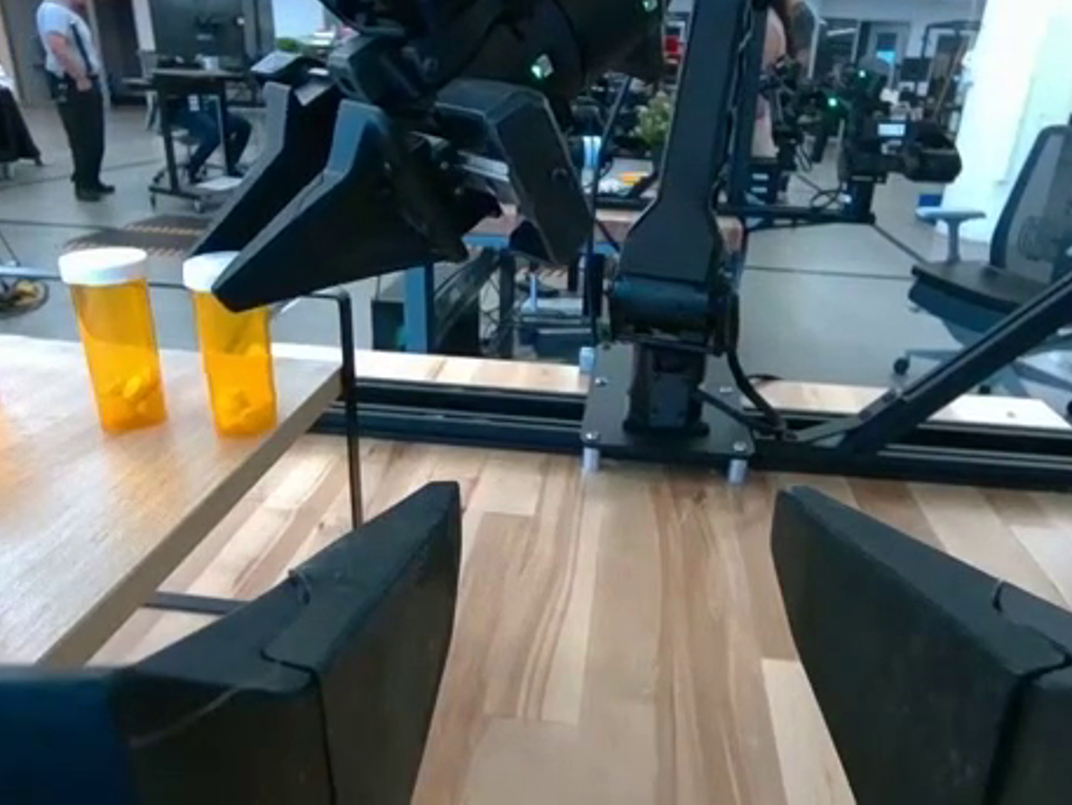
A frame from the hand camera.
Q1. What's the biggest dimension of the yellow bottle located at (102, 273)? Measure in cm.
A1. Around 6.5 cm

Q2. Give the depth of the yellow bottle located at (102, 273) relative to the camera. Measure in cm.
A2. Around 25.6 cm

